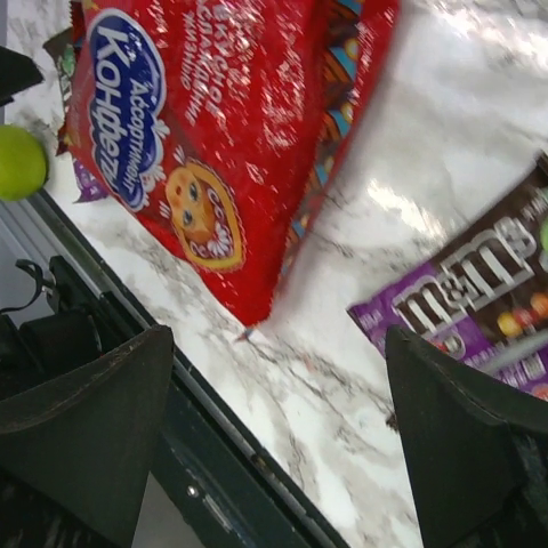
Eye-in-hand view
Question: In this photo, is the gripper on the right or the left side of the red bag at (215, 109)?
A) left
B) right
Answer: B)

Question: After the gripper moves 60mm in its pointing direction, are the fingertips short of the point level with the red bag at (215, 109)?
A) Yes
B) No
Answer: A)

